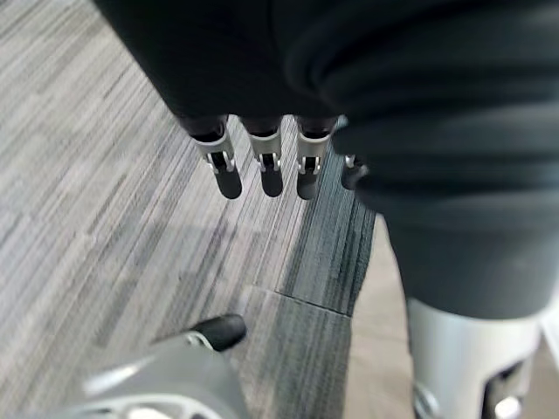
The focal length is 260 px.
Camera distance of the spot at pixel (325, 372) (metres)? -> approx. 0.489 metres
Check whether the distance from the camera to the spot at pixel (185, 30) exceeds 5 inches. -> no
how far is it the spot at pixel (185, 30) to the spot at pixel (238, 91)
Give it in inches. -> approx. 0.8 inches
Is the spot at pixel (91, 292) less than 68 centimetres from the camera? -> yes
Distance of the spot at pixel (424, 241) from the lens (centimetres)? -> approx. 6.1 centimetres
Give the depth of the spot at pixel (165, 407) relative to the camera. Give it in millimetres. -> approx. 163 millimetres
